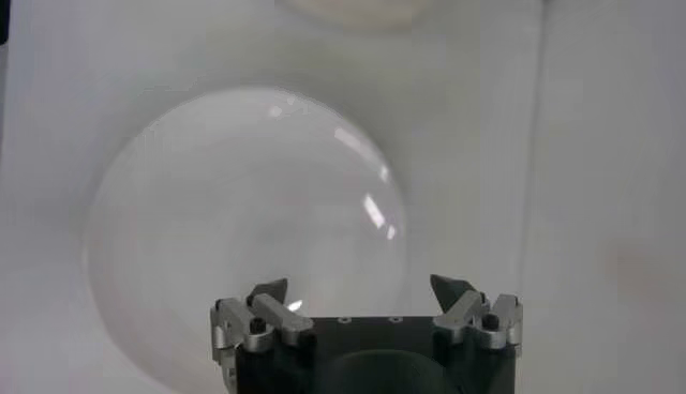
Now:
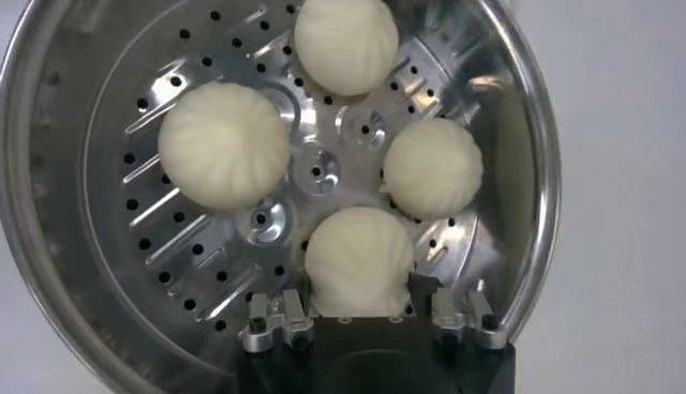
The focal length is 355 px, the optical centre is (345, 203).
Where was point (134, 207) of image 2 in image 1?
out of view
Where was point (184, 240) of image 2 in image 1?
out of view
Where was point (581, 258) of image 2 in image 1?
out of view
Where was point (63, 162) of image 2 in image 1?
out of view
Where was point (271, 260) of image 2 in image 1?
out of view
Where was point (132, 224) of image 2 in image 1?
out of view
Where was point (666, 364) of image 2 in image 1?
out of view
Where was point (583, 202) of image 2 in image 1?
out of view
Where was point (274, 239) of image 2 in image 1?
out of view
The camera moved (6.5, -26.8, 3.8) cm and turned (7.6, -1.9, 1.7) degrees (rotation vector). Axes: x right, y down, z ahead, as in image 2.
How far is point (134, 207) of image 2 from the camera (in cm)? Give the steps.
Match in image 1: out of view, so can't triangulate
Depth ≈ 21.4 cm
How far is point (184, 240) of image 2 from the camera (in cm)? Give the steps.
Match in image 1: out of view, so can't triangulate
Depth ≈ 22.0 cm
